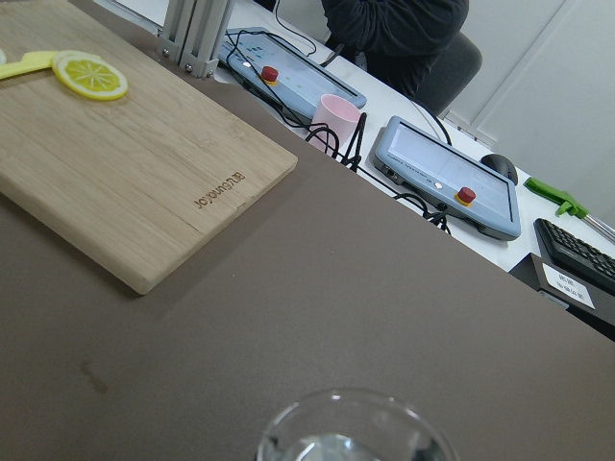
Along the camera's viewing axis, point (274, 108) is 30.6 inches out.
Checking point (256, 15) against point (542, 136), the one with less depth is point (256, 15).
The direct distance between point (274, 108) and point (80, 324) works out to 22.9 inches.
